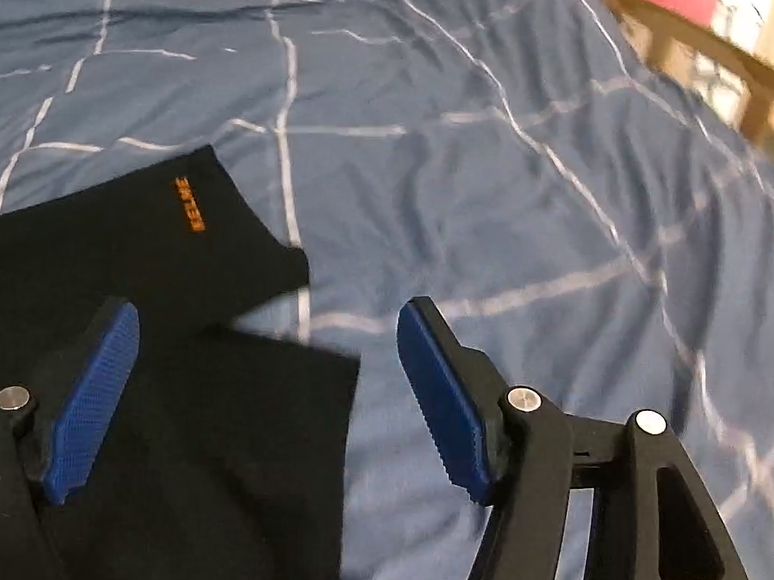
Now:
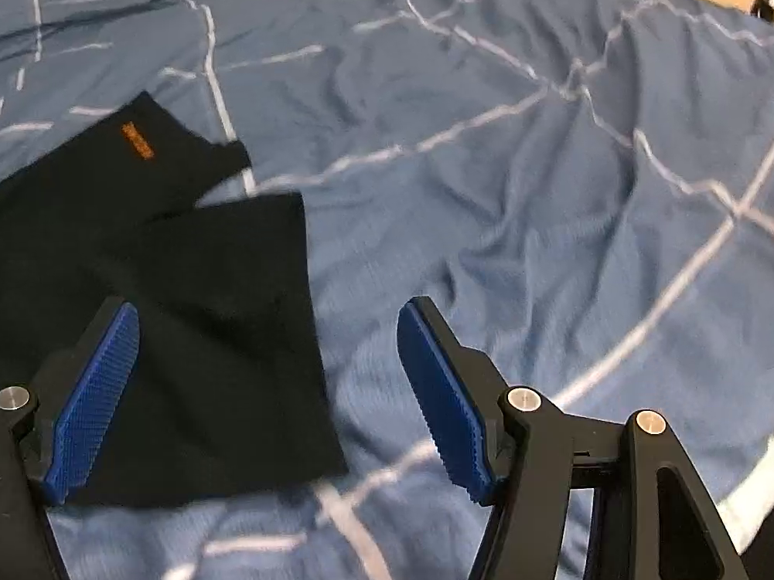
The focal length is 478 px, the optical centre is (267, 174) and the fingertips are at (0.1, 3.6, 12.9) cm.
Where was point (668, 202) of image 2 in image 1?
[701, 450]
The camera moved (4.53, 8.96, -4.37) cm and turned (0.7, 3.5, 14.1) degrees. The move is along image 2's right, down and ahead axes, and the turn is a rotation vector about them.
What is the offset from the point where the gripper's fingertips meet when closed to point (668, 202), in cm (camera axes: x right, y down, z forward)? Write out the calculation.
In image 1: (701, 450)
Lens distortion: too large to triangulate
Depth ≈ 22.2 cm
Right of the camera ≈ 25.3 cm
Down from the camera ≈ 1.8 cm
From the fingertips = (right, down, depth) − fingertips = (25.3, 1.8, 22.2) − (0.1, 3.6, 12.9) = (25.2, -1.8, 9.3) cm
Is that point where the fingertips would close? no
